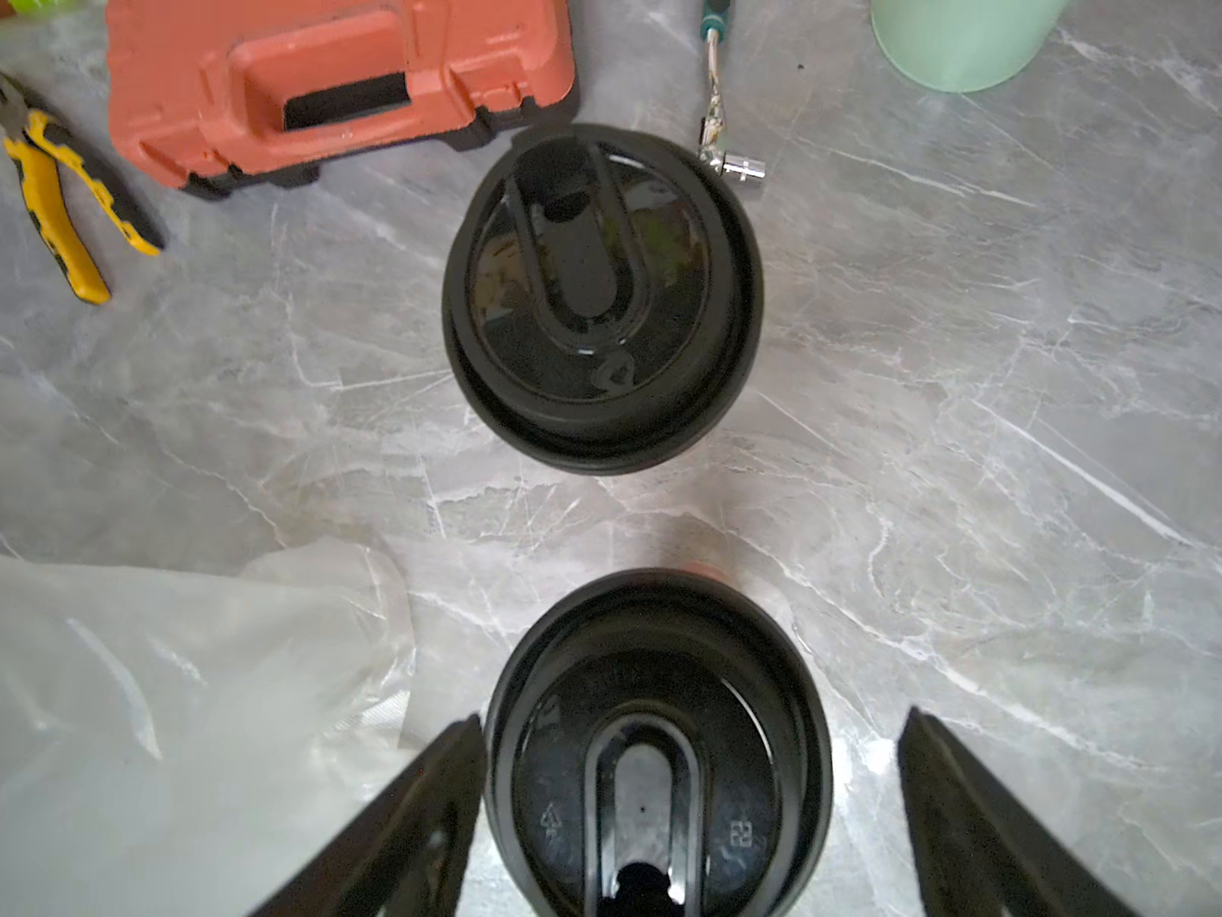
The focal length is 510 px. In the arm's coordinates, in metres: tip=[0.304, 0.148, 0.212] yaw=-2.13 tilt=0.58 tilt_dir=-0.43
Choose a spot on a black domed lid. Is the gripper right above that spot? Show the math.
Black domed lid: pixel (604, 259)
Spot straight below the gripper: (691, 708)
Offset right in the image ≈ -0.022 m
Offset up in the image ≈ 0.099 m
Image right, in the arm's axes = (cos(yaw), sin(yaw)) = (cos(-2.13), sin(-2.13)) = (-0.531, -0.848)
Image up, in the arm's axes = (-sin(yaw), cos(yaw)) = (0.848, -0.531)
Move = offset right * image right + offset up * image up = -0.022 * (-0.531, -0.848) + 0.099 * (0.848, -0.531) = (0.096, -0.034) m
New position = tip + move = (0.304, 0.148) + (0.096, -0.034) = (0.400, 0.114) m
Distance to move = sqrt(0.096^2 + (-0.034)^2) = 0.102 m
Lined up (within 0.02 m)? 0.102 >= 0.02, so no
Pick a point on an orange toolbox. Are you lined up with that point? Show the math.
Orange toolbox: pixel (248, 87)
Spot straight below the gripper: (691, 708)
Offset right in the image ≈ -0.262 m
Offset up in the image ≈ 0.266 m
Image right, in the arm's axes = (cos(yaw), sin(yaw)) = (cos(-2.13), sin(-2.13)) = (-0.531, -0.848)
Image up, in the arm's axes = (-sin(yaw), cos(yaw)) = (0.848, -0.531)
Move = offset right * image right + offset up * image up = -0.262 * (-0.531, -0.848) + 0.266 * (0.848, -0.531) = (0.365, 0.081) m
New position = tip + move = (0.304, 0.148) + (0.365, 0.081) = (0.669, 0.229) m
Distance to move = sqrt(0.365^2 + 0.081^2) = 0.374 m
Lined up (within 0.02 m)? 0.374 >= 0.02, so no
